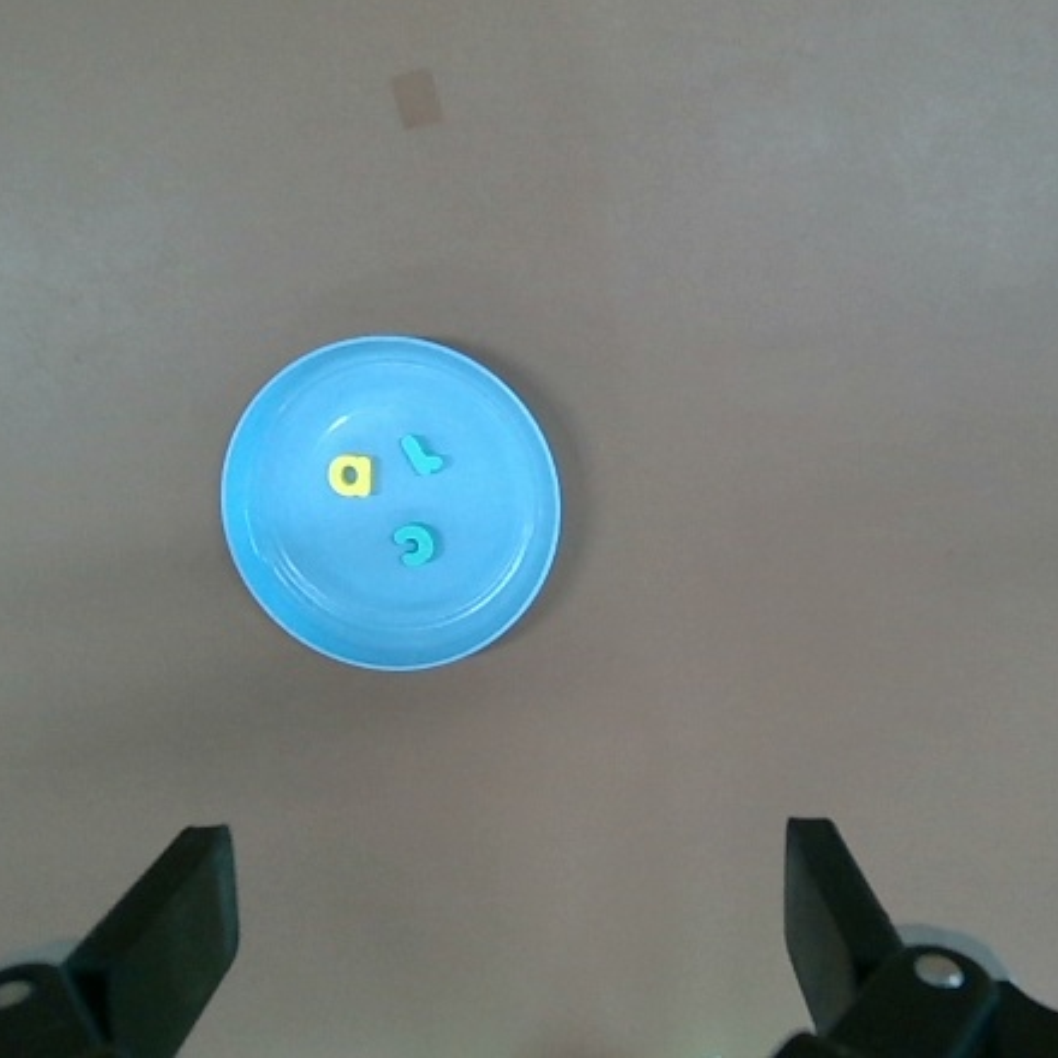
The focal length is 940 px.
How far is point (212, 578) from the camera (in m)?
0.579
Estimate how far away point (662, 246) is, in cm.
53.4
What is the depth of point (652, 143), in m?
0.523
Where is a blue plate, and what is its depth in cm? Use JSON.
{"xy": [388, 486], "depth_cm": 55.9}
